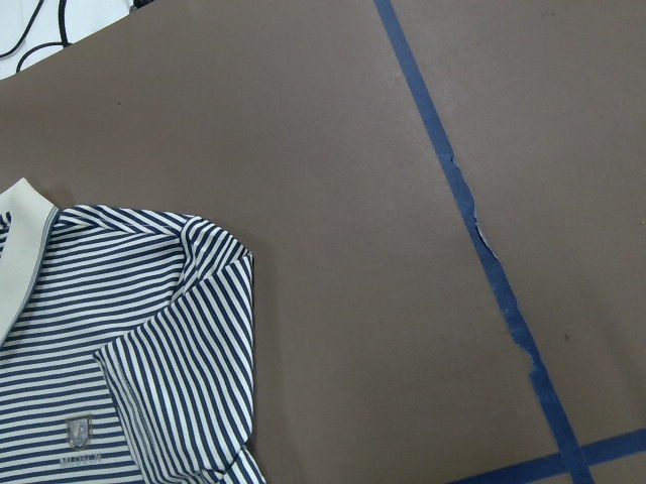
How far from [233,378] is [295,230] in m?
0.102

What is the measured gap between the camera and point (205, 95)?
0.352 meters

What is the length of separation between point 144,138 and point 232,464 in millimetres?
241

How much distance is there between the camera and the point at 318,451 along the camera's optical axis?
0.274 m

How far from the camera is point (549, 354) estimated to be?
0.254m

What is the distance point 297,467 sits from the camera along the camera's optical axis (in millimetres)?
276

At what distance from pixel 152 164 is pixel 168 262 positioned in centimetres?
8.0

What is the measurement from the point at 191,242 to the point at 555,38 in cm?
26.9

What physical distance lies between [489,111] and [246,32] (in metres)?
0.190

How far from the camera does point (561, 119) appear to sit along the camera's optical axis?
0.281 meters

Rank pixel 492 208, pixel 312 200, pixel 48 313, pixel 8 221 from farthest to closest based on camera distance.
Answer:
pixel 8 221 > pixel 48 313 > pixel 312 200 > pixel 492 208

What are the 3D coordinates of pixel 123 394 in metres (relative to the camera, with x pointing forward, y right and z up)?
(0.308, -0.132, -0.102)

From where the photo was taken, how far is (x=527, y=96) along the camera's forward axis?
0.289 meters

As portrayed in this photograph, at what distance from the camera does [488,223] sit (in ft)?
0.911

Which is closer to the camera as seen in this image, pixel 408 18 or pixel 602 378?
pixel 602 378

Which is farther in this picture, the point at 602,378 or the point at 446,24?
the point at 446,24

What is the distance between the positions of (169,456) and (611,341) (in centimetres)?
26.2

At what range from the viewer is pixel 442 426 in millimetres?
259

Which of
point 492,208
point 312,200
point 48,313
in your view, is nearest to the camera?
point 492,208

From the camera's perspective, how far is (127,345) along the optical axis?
12.48 inches

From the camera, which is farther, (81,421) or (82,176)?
(82,176)

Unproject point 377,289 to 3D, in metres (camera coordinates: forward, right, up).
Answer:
(0.286, 0.032, -0.030)

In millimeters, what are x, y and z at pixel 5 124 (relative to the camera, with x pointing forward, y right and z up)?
(398, -273, 99)
